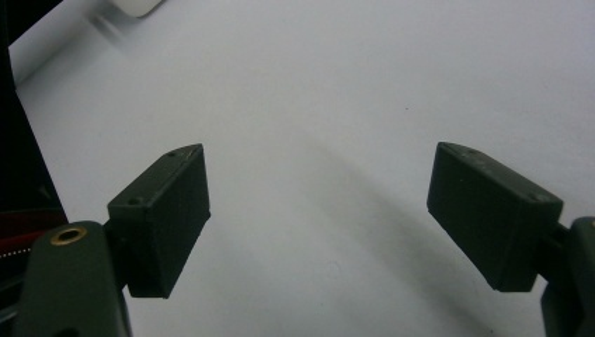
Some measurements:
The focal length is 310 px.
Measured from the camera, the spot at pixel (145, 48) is 11.6 inches away.
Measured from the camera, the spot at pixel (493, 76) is 5.9 inches away.
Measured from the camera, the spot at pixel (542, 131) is 5.1 inches away.
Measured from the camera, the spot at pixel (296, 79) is 7.9 inches away.
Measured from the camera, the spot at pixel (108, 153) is 9.3 inches away.
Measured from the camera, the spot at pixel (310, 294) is 5.2 inches away.
